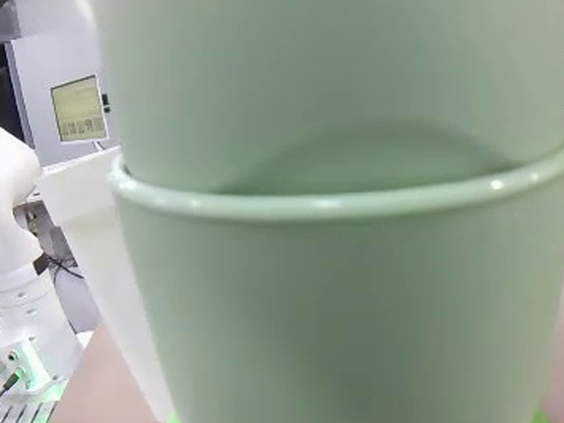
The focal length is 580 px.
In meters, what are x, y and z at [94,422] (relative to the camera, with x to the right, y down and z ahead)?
(-0.191, 0.211, 0.528)

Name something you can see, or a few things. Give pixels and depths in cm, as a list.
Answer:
- small screen (78, 107): 330.0 cm

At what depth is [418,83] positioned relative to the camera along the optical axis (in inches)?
2.38

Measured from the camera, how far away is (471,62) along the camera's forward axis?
0.199 feet

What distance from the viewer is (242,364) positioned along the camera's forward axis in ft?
0.25

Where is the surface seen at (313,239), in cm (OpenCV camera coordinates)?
(0.4, 0.3, 6.4)

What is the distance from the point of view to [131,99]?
0.07m

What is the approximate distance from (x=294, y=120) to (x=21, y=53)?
4.22m

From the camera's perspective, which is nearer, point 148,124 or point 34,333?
point 148,124

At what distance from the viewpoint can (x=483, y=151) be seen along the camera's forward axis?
0.07 meters

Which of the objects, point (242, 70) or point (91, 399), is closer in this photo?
point (242, 70)

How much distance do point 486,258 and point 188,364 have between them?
0.05 m

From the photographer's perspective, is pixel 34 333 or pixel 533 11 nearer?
pixel 533 11

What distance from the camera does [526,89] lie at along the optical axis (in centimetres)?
6.5

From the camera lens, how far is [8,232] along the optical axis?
2.680 feet

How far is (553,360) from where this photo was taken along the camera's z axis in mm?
466

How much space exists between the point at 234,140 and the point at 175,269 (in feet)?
0.07

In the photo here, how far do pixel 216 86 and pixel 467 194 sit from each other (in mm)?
31
